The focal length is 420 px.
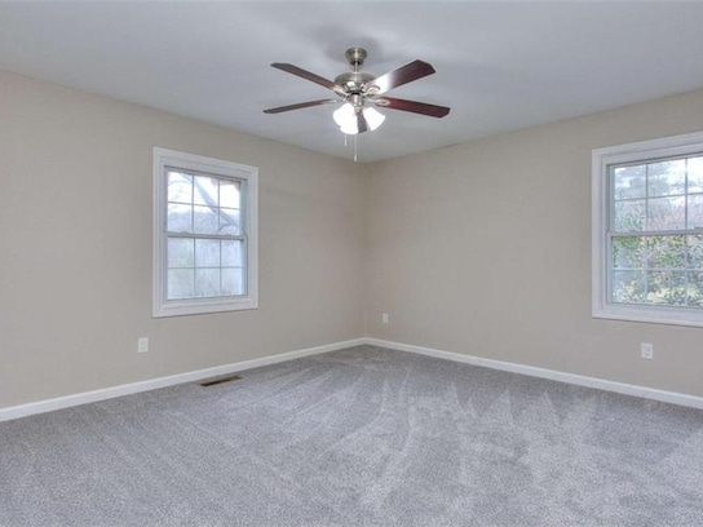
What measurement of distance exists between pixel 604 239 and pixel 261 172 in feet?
11.2

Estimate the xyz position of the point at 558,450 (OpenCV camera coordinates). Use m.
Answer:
(1.24, 1.11, 2.45)

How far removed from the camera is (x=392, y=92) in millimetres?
3371

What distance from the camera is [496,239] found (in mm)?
4338

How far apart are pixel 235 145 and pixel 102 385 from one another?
249cm

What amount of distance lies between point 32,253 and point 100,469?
1.75m

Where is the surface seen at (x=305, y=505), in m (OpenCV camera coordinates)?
(-0.21, 1.13, 1.98)

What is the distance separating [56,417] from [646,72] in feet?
15.8

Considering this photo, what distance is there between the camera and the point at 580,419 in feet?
9.57

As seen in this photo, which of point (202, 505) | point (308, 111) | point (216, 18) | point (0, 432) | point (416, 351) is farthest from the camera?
point (416, 351)

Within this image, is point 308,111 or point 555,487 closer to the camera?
point 555,487

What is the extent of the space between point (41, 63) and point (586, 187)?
4331mm

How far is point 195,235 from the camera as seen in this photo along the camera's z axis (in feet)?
13.6

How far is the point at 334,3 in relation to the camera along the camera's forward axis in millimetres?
2223

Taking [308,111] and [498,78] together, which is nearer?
[498,78]

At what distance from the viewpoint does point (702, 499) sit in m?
1.93

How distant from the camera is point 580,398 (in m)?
3.34

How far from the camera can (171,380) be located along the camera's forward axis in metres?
3.89

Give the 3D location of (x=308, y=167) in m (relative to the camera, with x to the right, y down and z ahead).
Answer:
(-0.50, -1.14, 5.05)

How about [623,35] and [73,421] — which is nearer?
[623,35]

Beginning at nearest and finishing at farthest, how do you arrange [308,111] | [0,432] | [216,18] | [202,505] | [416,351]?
[202,505] < [216,18] < [0,432] < [308,111] < [416,351]

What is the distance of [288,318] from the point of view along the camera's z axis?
15.9 feet

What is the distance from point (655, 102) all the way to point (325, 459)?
3683mm
